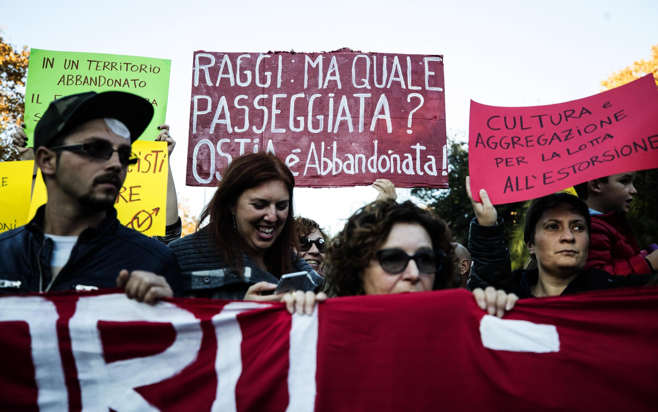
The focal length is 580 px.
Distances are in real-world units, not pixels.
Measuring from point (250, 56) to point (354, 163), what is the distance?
3.61 ft

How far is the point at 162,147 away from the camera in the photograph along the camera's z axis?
365 centimetres

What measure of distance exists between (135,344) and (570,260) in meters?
1.87

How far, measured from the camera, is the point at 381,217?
231cm

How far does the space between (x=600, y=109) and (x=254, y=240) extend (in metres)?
1.76

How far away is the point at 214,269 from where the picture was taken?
2.62m

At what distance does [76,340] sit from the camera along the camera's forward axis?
7.03ft

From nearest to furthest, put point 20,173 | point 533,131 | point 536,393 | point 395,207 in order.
point 536,393, point 395,207, point 533,131, point 20,173

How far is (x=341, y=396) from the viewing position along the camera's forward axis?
2012 millimetres

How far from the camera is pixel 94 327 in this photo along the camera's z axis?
2139 mm

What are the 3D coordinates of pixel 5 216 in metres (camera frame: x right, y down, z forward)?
(-1.97, 0.06, 3.56)

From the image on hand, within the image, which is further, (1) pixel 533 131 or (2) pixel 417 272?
(1) pixel 533 131

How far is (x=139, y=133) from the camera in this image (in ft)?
8.13

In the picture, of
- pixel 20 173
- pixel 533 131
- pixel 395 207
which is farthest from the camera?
pixel 20 173

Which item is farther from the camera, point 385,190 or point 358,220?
point 385,190

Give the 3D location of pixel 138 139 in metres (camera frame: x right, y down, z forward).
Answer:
(-1.21, -0.42, 3.70)

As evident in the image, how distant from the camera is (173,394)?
2.07 m

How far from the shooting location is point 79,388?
2.11 metres

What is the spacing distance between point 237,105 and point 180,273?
6.37ft

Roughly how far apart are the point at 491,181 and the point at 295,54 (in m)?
2.05

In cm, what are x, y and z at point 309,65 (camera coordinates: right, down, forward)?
(-14, -102, 423)

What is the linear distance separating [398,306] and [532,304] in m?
0.47

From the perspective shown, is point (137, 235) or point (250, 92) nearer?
point (137, 235)
